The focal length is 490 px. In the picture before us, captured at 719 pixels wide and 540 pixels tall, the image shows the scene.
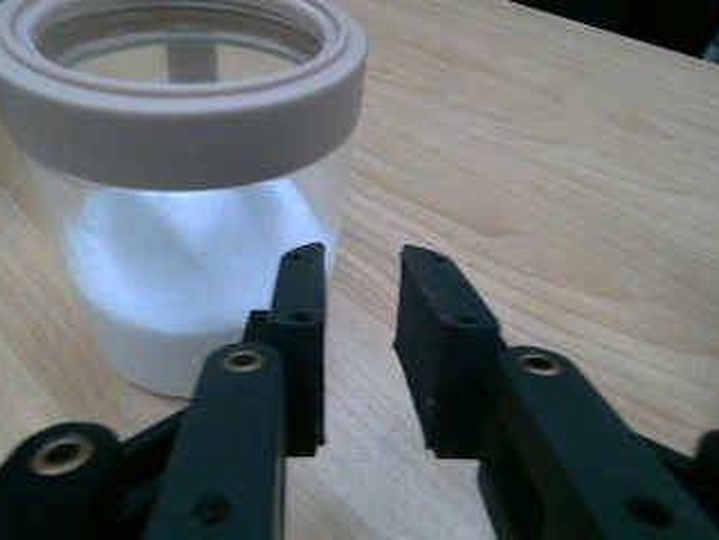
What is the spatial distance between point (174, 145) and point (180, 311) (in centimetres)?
4.7

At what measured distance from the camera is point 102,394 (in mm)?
136

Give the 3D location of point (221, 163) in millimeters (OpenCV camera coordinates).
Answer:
(-24, -19, 84)

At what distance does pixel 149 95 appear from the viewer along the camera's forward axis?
0.078 m

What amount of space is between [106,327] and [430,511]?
9.7 centimetres

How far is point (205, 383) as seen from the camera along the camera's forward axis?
0.211 feet

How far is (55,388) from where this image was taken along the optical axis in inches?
5.32

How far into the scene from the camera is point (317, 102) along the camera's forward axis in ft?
0.295

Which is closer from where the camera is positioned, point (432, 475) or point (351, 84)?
point (351, 84)

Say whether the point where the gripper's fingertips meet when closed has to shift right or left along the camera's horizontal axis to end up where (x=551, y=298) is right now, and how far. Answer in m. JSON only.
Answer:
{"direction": "right", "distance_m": 0.073}

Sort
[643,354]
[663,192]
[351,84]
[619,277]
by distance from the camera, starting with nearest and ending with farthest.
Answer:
[351,84] < [643,354] < [619,277] < [663,192]

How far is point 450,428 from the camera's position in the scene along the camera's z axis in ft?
0.264

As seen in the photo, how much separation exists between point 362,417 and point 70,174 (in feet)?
0.327

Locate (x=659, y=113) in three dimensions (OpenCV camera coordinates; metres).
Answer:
(0.193, -0.101, 0.329)

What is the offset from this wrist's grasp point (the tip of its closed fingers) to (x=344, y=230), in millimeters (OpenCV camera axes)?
(-7, -23, 91)

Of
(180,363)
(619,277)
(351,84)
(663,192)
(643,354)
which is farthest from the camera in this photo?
(663,192)

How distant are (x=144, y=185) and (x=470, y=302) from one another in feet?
0.198

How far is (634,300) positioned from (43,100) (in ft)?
0.667

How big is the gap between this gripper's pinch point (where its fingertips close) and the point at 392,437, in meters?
0.051

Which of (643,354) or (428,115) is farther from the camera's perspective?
(428,115)

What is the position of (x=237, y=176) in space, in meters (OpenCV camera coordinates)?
(-0.022, -0.017, 0.088)

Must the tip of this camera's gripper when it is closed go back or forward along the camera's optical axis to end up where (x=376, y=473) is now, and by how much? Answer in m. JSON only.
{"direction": "forward", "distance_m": 0.020}

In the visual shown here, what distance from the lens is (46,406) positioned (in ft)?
0.429

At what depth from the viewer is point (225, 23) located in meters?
0.129

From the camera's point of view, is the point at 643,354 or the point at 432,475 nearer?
the point at 432,475

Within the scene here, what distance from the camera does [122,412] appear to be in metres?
0.133

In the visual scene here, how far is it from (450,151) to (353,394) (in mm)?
157
